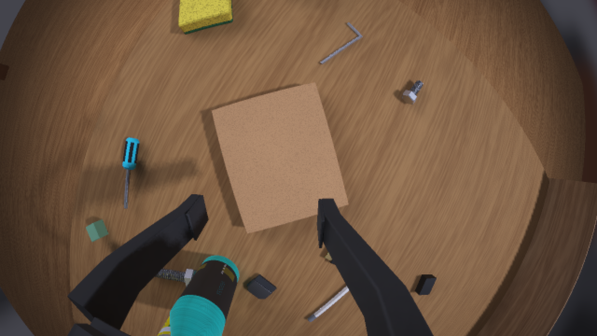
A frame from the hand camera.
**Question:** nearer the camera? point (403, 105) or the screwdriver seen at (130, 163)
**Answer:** That would be the screwdriver seen at (130, 163).

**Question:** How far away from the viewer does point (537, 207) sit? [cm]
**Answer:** Somewhere near 33.4 cm.

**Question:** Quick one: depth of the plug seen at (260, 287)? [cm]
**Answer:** I'd estimate 26.6 cm.

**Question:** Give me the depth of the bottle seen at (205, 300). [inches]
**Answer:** 6.7 in, roughly.

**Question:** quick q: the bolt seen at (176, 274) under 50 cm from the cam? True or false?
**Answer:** true

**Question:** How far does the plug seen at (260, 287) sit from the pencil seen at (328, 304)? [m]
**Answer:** Somewhere around 0.104 m.

